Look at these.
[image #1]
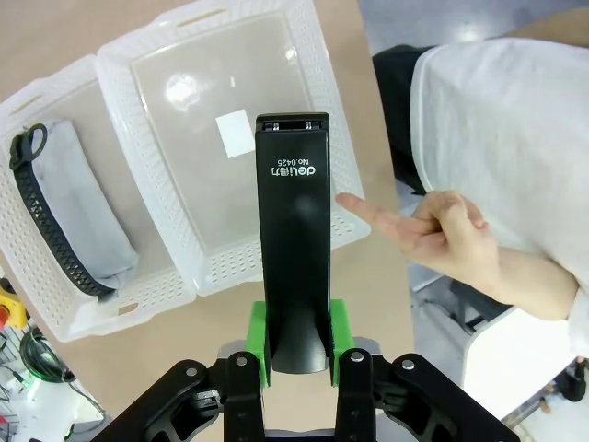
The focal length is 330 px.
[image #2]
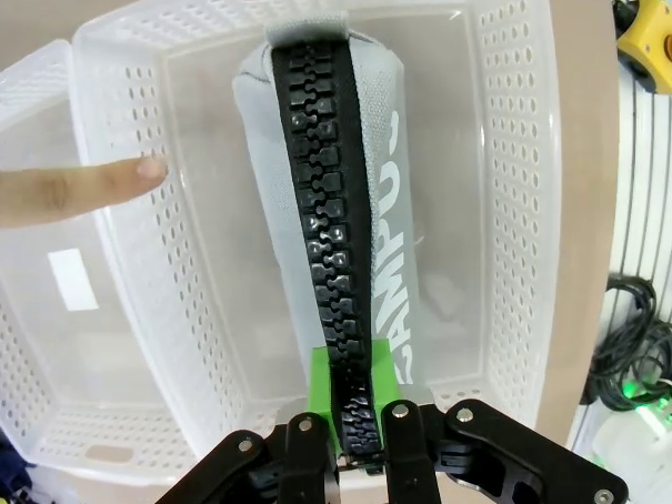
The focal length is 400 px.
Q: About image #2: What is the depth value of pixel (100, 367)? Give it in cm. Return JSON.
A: {"value_cm": 29.7}
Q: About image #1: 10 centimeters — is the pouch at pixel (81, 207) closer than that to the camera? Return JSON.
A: {"value": false}
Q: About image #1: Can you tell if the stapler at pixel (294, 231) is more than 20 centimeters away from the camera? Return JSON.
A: {"value": false}
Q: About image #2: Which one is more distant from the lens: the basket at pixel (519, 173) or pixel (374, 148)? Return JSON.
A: {"value": "basket at pixel (519, 173)"}
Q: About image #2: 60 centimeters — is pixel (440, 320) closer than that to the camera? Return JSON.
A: {"value": true}
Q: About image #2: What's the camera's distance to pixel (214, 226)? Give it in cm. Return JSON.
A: {"value_cm": 24.9}
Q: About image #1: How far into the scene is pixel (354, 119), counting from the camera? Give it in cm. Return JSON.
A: {"value_cm": 40.0}
